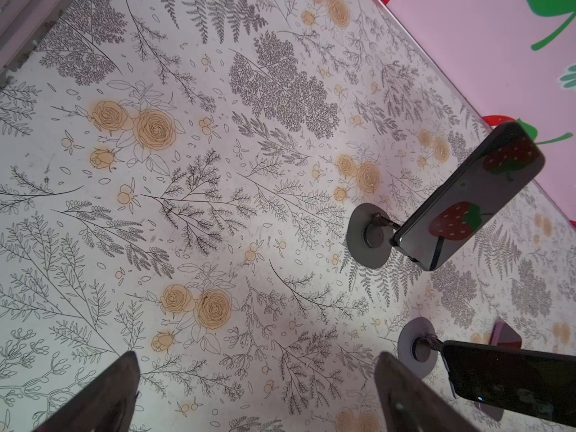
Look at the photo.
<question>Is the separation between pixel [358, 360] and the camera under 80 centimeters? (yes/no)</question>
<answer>yes</answer>
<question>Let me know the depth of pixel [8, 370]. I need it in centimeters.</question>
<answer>The depth is 16.1 centimeters.</answer>
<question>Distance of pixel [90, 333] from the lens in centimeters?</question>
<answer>Around 18.9 centimeters.</answer>
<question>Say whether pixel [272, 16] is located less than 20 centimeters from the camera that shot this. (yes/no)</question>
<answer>no</answer>
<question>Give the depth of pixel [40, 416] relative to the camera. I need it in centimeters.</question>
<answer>16.8 centimeters or so.</answer>
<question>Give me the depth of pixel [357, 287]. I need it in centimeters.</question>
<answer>About 32.6 centimeters from the camera.</answer>
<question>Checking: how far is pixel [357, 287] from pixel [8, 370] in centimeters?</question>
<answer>About 35.1 centimeters, straight-line.</answer>
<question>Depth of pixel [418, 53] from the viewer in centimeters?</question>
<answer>Somewhere near 42.3 centimeters.</answer>
